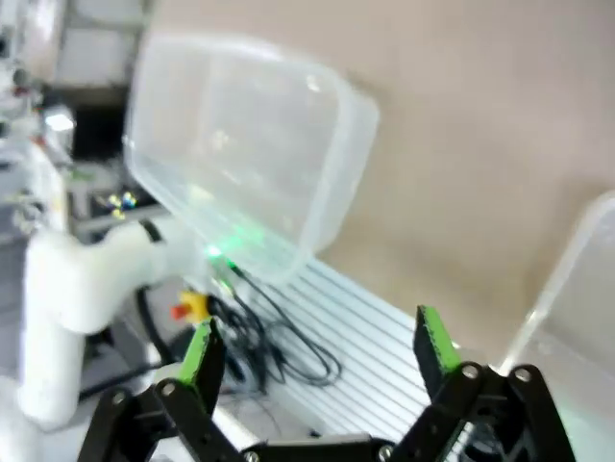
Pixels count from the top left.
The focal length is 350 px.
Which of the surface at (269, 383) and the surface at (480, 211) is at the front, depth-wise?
The surface at (480, 211)
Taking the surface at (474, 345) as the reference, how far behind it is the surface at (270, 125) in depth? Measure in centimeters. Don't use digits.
Ten centimetres
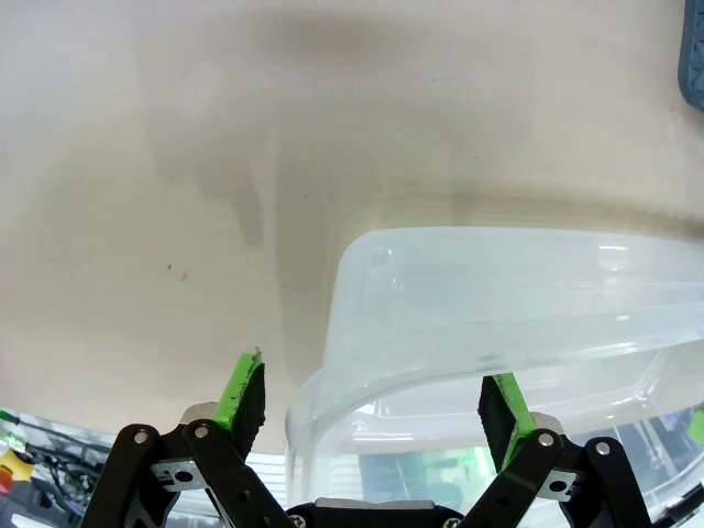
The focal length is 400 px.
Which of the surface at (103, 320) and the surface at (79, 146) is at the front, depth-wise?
The surface at (79, 146)
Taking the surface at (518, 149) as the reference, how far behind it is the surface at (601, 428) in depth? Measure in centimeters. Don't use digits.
Eleven centimetres
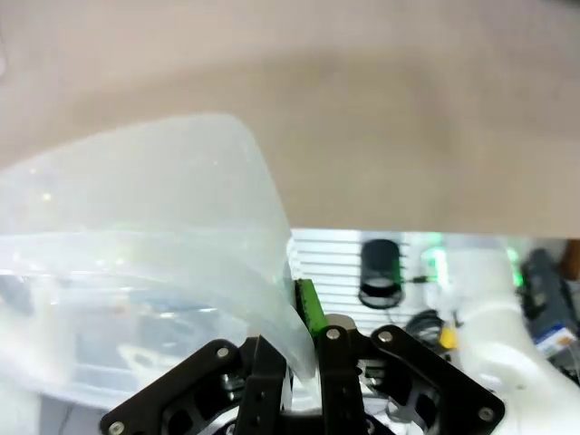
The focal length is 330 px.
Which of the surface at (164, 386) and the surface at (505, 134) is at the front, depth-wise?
The surface at (164, 386)
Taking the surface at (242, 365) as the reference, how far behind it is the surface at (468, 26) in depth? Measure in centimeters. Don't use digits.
Twelve centimetres
